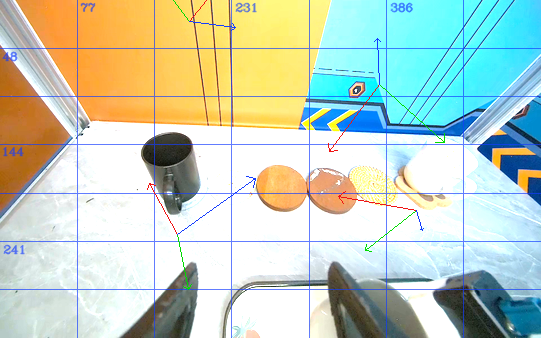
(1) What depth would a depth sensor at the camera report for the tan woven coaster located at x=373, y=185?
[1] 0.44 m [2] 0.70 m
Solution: [1]
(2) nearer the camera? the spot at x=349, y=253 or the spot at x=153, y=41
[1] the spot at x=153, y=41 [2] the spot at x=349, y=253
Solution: [2]
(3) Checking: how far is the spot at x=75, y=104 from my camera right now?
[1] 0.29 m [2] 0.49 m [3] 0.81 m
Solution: [2]
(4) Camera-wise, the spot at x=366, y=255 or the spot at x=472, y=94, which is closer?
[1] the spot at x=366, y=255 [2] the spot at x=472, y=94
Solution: [1]
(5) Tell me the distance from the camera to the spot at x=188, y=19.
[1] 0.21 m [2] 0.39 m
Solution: [2]
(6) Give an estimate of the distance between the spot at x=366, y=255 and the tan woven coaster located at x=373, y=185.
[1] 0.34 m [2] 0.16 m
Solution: [2]
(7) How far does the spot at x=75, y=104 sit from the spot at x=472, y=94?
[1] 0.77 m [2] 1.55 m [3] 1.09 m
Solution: [3]
